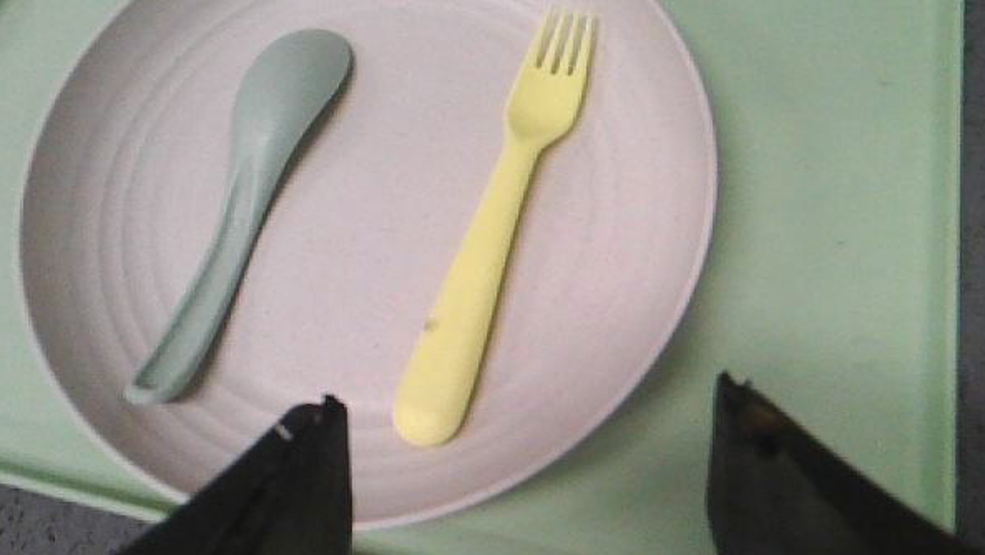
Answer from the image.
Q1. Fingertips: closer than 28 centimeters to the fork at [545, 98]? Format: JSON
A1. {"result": true}

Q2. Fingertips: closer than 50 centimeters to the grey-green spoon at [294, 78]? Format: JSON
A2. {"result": true}

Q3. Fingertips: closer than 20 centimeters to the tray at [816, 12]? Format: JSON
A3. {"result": false}

